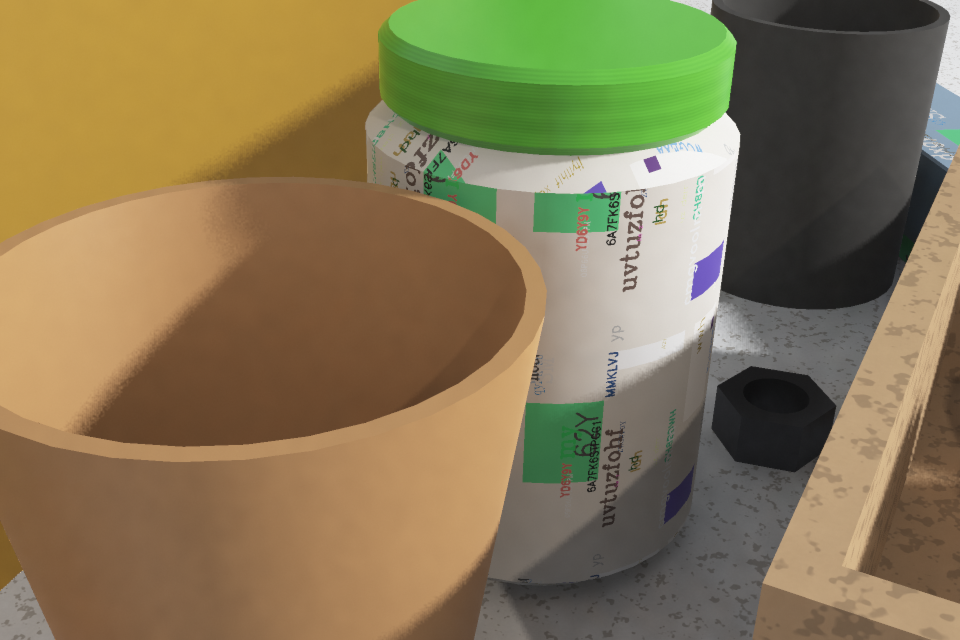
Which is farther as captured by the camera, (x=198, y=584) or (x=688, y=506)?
(x=688, y=506)

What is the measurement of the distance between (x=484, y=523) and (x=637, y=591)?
88 millimetres

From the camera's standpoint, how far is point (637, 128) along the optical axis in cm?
19.0

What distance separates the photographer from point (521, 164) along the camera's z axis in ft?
0.631

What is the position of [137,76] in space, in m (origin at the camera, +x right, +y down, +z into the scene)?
(-0.237, -0.168, 0.772)

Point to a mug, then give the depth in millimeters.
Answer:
(825, 143), 328 millimeters

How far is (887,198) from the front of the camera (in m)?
0.341

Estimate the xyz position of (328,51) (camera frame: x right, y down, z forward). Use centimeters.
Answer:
(-14.0, -24.8, 103.3)

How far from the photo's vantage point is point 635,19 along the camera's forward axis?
21.6 cm

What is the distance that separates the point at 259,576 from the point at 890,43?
0.826ft

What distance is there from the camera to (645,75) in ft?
0.614

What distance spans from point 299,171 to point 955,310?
31.00 inches

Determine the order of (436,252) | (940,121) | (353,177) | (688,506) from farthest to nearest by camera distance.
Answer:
(353,177) > (940,121) > (688,506) > (436,252)

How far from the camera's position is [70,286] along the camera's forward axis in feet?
0.611

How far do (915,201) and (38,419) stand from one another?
0.976 feet

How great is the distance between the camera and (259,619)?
14.4 cm

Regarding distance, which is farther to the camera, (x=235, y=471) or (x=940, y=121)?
(x=940, y=121)

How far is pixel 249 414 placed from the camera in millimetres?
214
